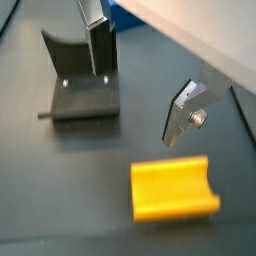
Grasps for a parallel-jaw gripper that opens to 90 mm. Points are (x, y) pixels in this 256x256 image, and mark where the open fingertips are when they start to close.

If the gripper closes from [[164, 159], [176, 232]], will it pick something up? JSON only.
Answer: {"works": true}

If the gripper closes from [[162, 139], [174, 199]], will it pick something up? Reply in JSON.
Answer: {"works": false, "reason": "finger_hits_object"}

